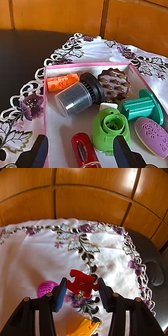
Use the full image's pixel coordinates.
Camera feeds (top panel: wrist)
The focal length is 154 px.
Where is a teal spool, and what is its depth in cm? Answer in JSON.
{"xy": [143, 108], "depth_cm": 22.4}
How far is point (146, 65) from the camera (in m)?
0.381
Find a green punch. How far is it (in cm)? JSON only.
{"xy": [110, 129], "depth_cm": 18.3}
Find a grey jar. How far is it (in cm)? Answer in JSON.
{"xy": [76, 97], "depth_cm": 22.4}
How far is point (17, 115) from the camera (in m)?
0.244
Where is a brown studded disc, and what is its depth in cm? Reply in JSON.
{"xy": [115, 83], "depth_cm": 24.5}
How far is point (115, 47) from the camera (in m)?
0.430
